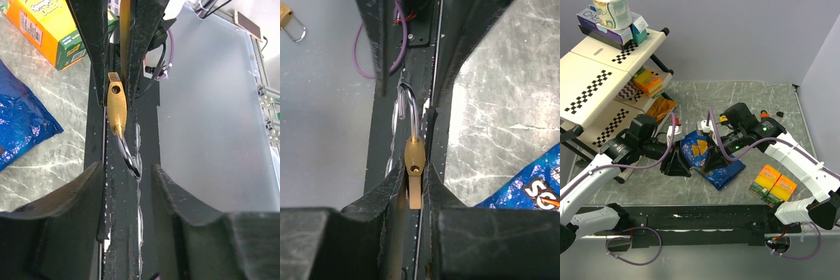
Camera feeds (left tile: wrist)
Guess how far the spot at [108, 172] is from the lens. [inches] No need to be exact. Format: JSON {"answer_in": 16}
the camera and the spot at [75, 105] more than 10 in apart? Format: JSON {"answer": true}
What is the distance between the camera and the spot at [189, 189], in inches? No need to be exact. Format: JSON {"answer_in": 19}
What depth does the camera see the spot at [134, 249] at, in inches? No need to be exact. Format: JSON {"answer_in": 15}
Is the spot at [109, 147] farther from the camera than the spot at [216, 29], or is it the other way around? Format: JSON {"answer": "spot at [216, 29]"}
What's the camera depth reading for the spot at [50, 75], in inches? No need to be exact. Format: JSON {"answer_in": 17}
